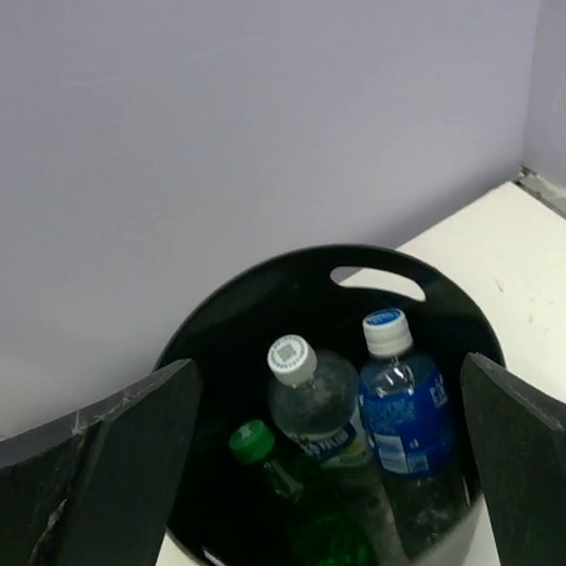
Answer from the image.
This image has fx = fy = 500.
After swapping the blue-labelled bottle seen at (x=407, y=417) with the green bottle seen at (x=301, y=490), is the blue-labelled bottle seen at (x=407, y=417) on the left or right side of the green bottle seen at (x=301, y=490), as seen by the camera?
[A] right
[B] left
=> B
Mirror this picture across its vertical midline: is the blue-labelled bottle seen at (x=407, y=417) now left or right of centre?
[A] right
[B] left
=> B
